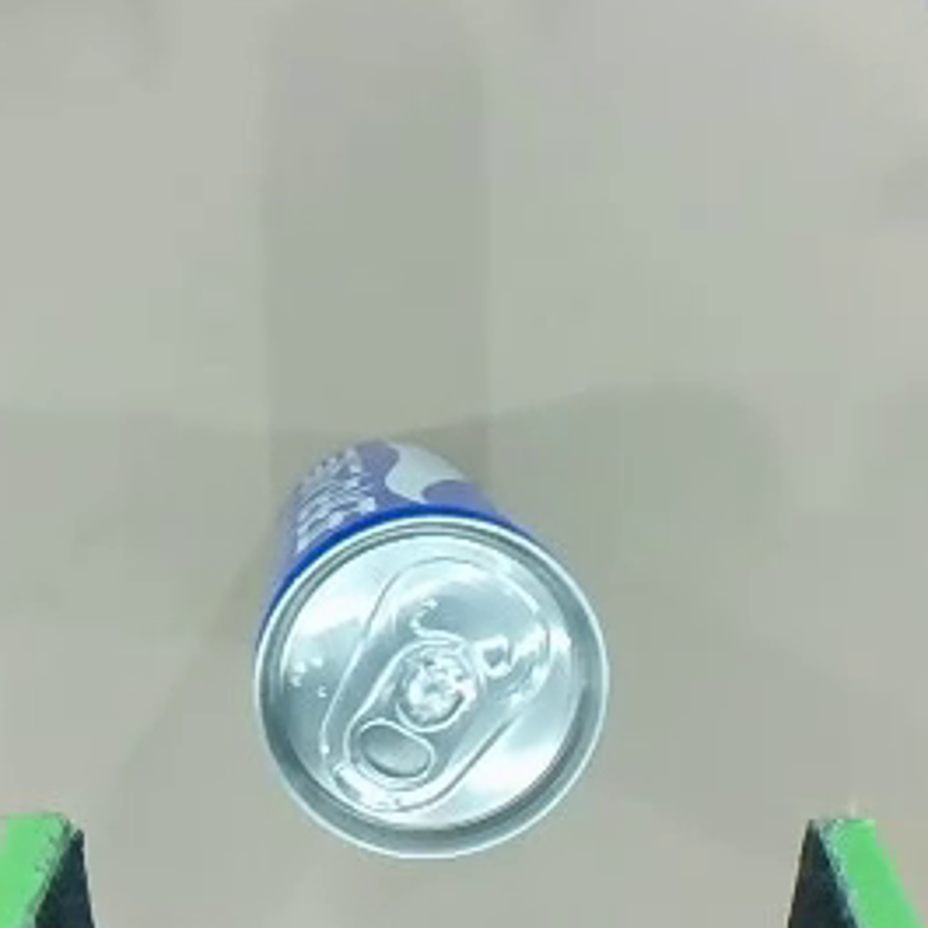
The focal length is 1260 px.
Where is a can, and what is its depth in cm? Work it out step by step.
Pixel: (428, 660)
Opposite edges: (265, 621), (604, 691)
Size in pixels = sqrt((604 - 265)^2 + (691 - 621)^2) = 346 px
True size: about 5.1 cm
Distance = focal length * true size / size in pixels = 1260 * 5.1 / 346 = 18.6 cm
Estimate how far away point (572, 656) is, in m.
0.184
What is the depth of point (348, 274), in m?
0.298
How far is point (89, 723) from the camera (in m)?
0.308
